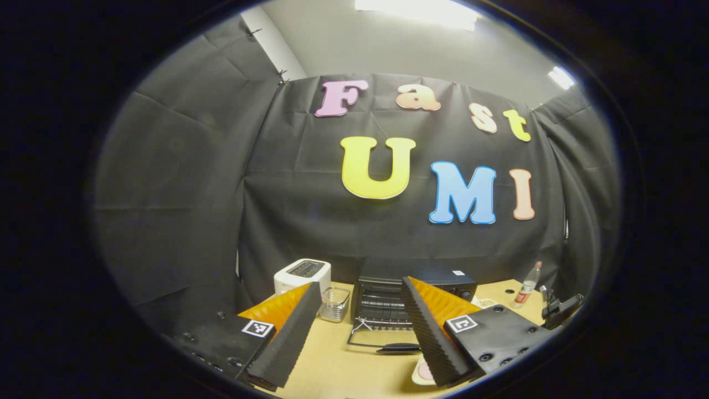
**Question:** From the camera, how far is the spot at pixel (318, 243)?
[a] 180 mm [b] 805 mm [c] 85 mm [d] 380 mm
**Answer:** b

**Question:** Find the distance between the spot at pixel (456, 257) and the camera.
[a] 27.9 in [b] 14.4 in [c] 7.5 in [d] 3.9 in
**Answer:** a

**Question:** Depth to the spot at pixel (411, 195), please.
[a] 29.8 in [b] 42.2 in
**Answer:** a

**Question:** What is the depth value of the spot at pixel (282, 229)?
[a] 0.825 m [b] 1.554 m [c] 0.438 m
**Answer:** a

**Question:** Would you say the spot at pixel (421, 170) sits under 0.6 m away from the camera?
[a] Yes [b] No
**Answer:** b

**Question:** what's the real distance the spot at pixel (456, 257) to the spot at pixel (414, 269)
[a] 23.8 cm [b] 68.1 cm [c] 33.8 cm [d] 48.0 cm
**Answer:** c

